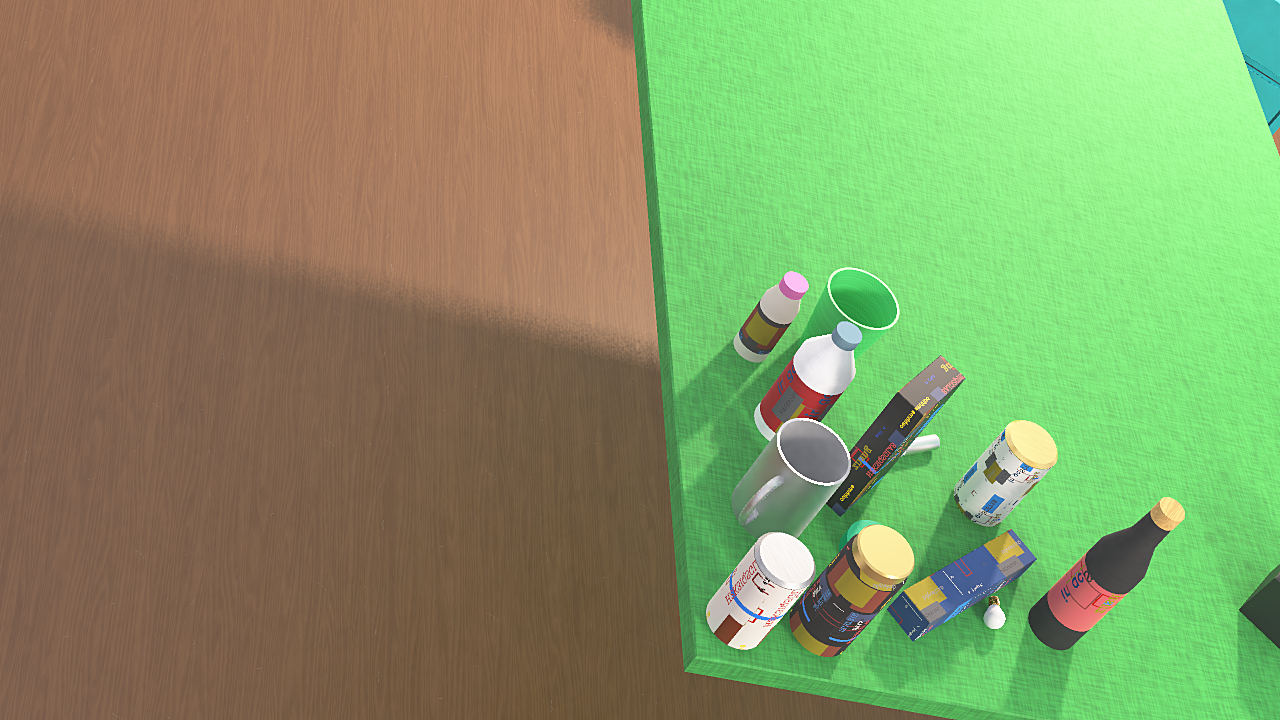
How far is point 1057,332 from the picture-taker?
2.552 m

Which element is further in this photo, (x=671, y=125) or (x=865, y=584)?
(x=671, y=125)

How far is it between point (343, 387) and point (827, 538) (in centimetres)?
106.1

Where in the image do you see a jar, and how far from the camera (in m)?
[852,590], 1.980 m

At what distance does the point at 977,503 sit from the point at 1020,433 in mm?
98

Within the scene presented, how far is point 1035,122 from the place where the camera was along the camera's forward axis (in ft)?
9.276

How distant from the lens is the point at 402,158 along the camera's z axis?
3.358 metres

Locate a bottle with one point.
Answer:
(1101, 578)

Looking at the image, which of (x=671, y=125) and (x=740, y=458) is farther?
(x=671, y=125)

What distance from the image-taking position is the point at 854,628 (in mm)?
2020

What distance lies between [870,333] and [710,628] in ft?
1.400

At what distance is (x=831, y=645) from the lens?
6.695 feet

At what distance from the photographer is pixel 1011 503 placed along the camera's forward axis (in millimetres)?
2243

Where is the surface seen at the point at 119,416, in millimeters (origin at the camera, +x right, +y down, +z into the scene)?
(-722, 78, 2810)

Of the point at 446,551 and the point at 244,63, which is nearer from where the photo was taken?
the point at 446,551

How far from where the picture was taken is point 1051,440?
2.225 m

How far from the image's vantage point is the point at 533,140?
138.47 inches

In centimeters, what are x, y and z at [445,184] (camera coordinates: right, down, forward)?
(-32.2, -29.1, 336.0)

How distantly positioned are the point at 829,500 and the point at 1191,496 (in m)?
0.532
